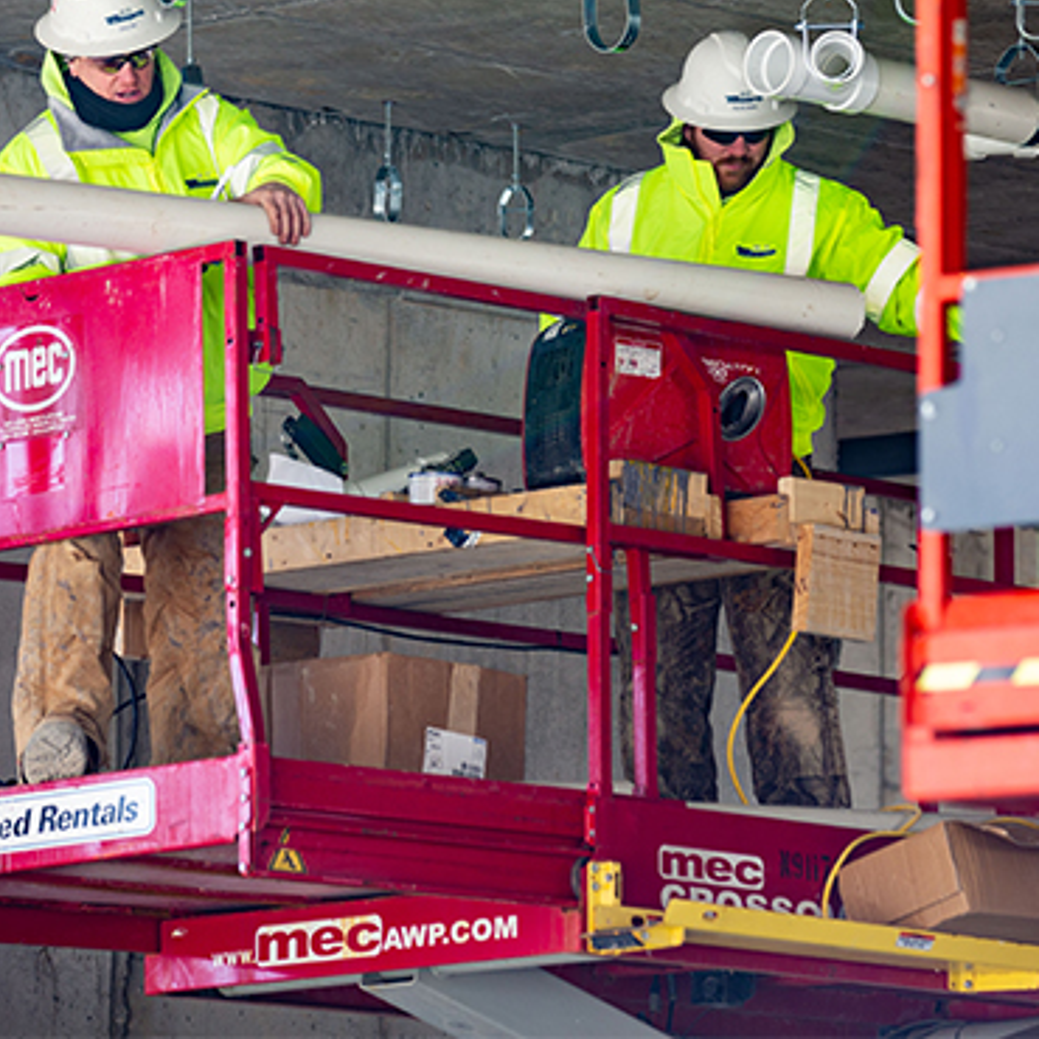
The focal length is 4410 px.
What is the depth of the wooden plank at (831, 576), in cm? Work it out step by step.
Edges: (836, 527), (836, 638)
True size ≈ 33.4 cm
Apparent size = 638 - 527 = 111 px
Depth = focal length · true size / apparent size = 4410 · 33.4 / 111 = 1327.0 cm
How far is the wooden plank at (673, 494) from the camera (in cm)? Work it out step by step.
Edges: (610, 490), (721, 506)
True size ≈ 33.4 cm
Apparent size = √((721 - 610)² + (506 - 490)²) = 112 px
Depth = focal length · true size / apparent size = 4410 · 33.4 / 112 = 1315.1 cm
